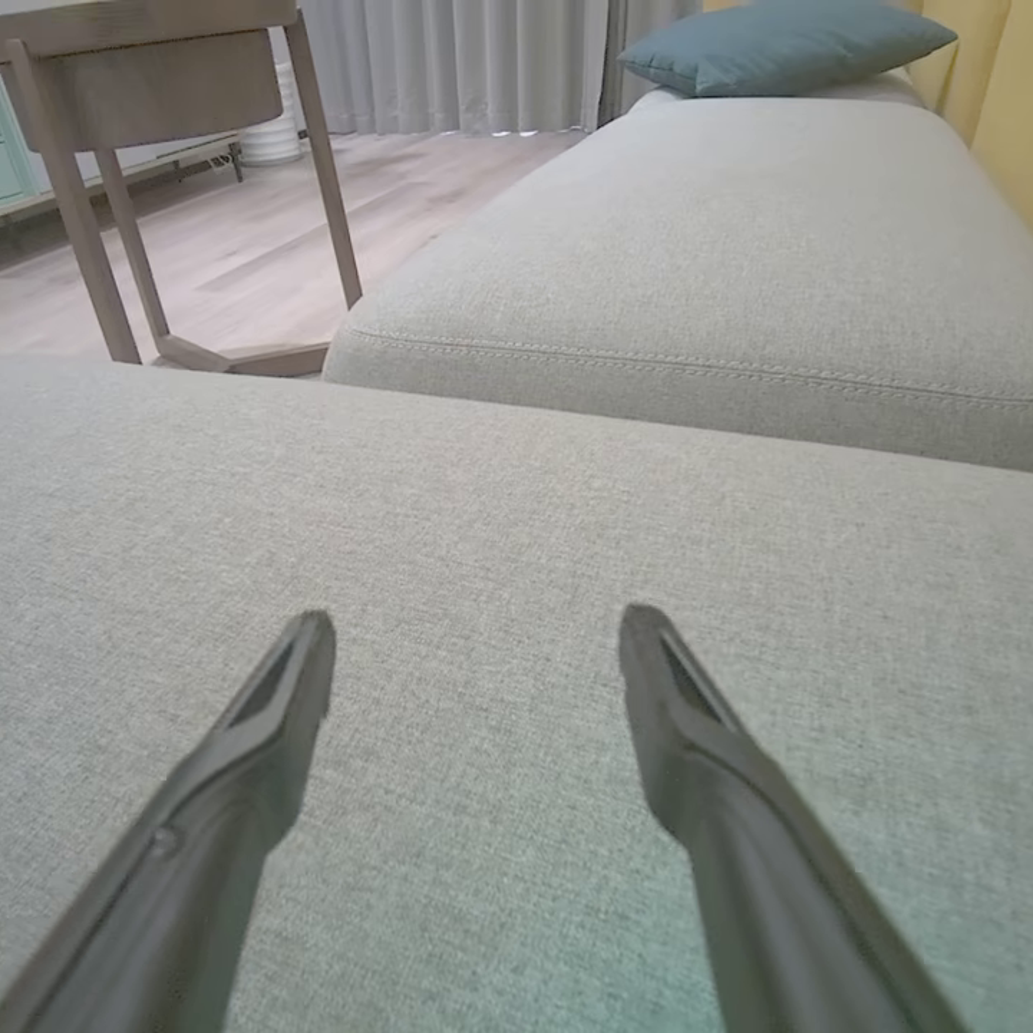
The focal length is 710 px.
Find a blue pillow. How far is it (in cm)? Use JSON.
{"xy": [781, 48], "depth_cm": 124.2}
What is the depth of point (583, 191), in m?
0.692
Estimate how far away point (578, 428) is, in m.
0.329
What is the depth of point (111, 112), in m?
0.877
